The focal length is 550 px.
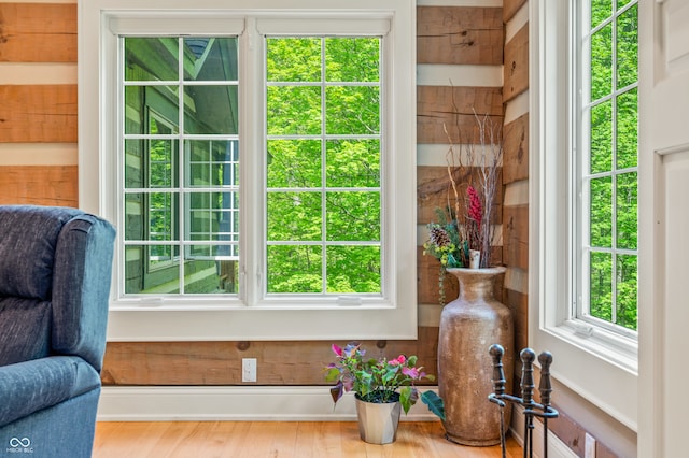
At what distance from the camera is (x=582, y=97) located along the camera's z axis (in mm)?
2223

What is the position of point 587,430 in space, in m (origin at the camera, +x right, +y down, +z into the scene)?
(0.87, 0.72, 1.97)

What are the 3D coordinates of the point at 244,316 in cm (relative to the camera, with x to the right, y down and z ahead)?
(-53, 47, 293)

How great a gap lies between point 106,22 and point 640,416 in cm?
300

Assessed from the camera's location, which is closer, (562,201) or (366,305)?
(562,201)

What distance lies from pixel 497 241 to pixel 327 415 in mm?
1292

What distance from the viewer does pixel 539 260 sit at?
7.69 feet

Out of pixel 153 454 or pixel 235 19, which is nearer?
pixel 153 454

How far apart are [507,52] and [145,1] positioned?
1.92m

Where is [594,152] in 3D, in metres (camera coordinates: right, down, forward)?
(0.98, -0.30, 2.15)

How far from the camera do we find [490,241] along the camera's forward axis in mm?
2908

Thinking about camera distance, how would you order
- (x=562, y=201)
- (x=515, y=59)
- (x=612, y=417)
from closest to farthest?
1. (x=612, y=417)
2. (x=562, y=201)
3. (x=515, y=59)

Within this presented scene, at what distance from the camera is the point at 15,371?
62.9 inches

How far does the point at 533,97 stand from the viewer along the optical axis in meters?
2.40

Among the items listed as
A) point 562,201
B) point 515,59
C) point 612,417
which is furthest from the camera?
point 515,59

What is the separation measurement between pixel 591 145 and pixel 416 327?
1276mm

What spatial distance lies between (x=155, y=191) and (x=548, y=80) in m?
2.06

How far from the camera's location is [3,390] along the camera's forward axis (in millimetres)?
1512

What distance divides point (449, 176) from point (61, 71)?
84.9 inches

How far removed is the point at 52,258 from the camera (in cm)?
189

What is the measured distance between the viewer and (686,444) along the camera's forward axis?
3.83 ft

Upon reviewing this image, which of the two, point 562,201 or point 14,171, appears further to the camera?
point 14,171

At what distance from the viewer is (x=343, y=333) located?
9.61 feet
